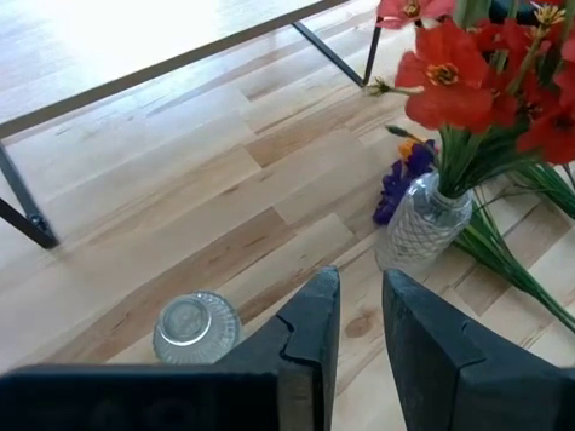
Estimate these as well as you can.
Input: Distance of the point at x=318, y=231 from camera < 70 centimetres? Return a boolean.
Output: true
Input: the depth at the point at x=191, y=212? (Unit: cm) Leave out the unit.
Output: 41.5
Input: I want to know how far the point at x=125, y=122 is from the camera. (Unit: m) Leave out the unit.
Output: 0.469
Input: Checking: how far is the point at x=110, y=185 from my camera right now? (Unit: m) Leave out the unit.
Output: 0.428
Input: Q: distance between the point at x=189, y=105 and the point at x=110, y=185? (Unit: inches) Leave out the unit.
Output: 5.2
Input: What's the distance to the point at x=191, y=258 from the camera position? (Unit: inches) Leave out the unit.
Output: 15.4
